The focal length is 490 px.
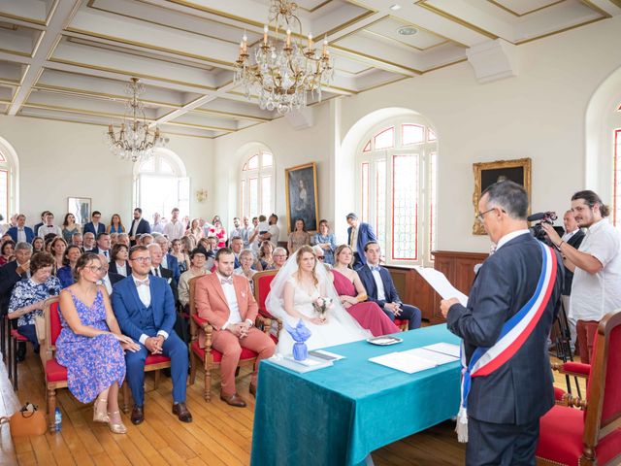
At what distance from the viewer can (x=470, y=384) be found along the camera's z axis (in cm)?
213

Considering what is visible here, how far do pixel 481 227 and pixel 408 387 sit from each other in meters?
5.37

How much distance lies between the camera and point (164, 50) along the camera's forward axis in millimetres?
7164

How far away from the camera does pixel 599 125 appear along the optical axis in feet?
21.0

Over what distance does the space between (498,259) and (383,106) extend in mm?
7289

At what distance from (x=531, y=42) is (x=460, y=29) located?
3.55 ft

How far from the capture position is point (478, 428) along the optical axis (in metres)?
2.08

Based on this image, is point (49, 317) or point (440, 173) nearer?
point (49, 317)

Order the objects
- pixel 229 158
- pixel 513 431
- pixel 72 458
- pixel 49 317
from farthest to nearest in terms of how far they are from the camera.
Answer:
pixel 229 158, pixel 49 317, pixel 72 458, pixel 513 431

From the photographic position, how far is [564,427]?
2.43m

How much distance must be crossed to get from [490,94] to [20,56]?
7008 mm

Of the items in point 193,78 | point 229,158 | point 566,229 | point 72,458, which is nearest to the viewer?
point 72,458

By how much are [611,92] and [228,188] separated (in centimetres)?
994

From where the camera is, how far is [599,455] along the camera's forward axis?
229 centimetres

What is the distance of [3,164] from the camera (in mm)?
12141

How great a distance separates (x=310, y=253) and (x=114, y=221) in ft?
28.2

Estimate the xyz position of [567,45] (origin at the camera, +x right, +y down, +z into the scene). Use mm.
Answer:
(3291, -2407, 6324)

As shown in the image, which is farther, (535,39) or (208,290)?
(535,39)

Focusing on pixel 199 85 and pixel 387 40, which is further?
pixel 199 85

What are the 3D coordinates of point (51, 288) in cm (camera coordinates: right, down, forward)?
(-263, 57, 502)

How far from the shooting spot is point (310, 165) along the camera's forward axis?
1041 cm

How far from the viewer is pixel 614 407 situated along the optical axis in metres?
2.32

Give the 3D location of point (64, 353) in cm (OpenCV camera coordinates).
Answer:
(-195, 96, 392)
